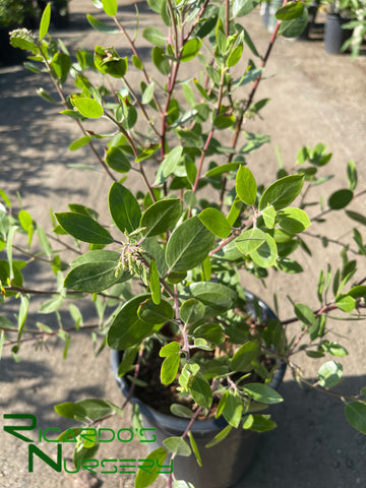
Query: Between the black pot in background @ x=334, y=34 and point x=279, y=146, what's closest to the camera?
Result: point x=279, y=146
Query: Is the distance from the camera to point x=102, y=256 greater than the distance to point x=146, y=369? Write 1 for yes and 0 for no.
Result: 0
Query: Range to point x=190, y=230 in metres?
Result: 0.93 meters
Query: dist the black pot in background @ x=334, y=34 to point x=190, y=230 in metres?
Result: 3.51 meters
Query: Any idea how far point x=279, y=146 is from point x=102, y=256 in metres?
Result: 2.04 meters
